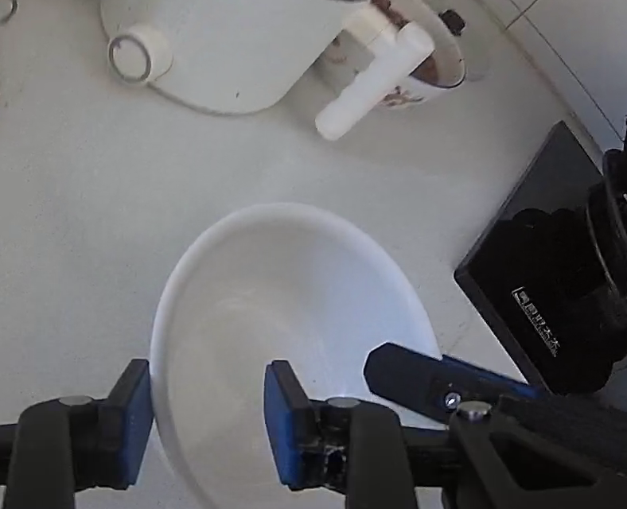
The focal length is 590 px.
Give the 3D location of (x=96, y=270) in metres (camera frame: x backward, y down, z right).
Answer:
(-0.314, 0.009, -0.119)

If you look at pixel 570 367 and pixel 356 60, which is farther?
pixel 570 367

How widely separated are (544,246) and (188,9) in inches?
16.79

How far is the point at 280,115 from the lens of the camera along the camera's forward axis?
457 mm

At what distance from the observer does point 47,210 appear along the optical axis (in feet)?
1.017

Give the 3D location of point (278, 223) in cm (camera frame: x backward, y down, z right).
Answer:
(-19.6, -1.0, -1.1)

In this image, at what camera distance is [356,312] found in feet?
0.722

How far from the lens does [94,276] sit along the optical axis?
31.1cm

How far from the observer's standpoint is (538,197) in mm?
637

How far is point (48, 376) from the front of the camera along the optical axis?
0.272m

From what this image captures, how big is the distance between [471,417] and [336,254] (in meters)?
0.112

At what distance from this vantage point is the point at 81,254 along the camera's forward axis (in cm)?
31.2

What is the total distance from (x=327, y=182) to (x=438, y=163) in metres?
0.153

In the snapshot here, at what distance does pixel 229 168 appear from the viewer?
40.4 centimetres

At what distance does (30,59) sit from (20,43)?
16mm

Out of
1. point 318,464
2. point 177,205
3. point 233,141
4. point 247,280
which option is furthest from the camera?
point 233,141

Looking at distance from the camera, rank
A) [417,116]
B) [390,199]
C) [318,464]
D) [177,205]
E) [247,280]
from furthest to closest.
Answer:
[417,116], [390,199], [177,205], [247,280], [318,464]

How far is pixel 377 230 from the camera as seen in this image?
460 mm

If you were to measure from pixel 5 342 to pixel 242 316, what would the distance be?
0.466 ft

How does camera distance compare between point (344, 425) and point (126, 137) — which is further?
point (126, 137)

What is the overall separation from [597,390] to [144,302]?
462mm

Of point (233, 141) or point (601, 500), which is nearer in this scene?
point (601, 500)

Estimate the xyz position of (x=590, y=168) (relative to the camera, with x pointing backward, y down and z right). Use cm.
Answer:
(-77.1, -11.6, 39.2)
